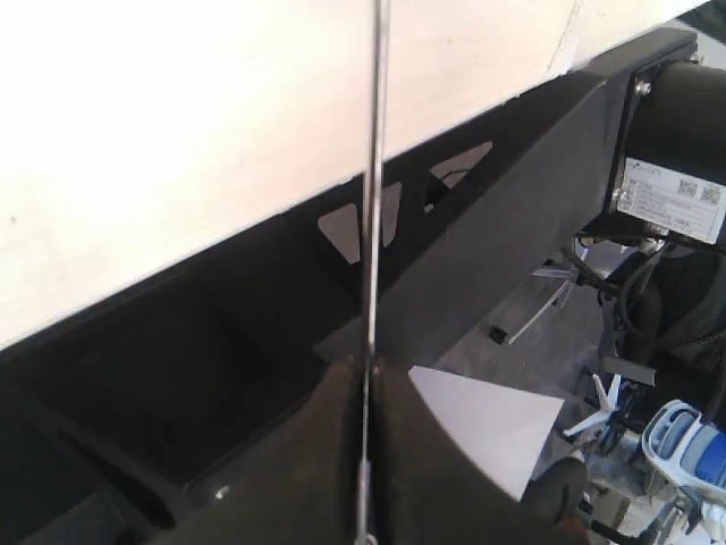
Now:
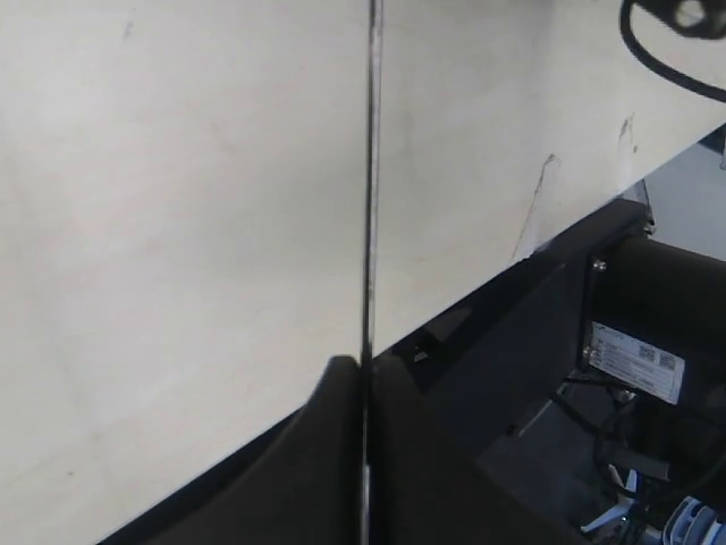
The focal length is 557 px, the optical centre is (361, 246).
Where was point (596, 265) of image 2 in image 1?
[639, 87]
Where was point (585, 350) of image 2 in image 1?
[615, 192]
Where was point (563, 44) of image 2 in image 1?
out of view
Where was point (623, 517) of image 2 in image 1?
[604, 423]
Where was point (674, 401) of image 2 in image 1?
[712, 240]
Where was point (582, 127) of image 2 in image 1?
out of view
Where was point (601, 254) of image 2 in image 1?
[646, 77]
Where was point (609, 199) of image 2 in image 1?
[654, 26]
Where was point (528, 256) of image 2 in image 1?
[564, 72]
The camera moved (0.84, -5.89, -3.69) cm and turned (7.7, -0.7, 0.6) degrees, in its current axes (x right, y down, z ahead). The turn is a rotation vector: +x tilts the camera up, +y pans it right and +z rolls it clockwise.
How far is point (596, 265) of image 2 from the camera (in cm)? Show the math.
In image 1: (639, 87)
Lens distortion: small
With the camera's turn undone = (639, 87) rotated by (-7.7, 0.7, -0.6) degrees = (638, 162)
Shift in y = 162 - 265 = -103 px
Pixels from centre = 162 - 246 = -84 px
Depth = (focal length * move down - pixels from centre * move ahead) / shift = (557 * (-5.89) - (-84) * (-3.69)) / (-103) = (-3280.73 - 309.96) / (-103) = -3590.69 / (-103) = 34.9 cm
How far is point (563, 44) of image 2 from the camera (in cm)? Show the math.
In image 1: out of view, so can't triangulate
Depth by eye ≈ 31.5 cm
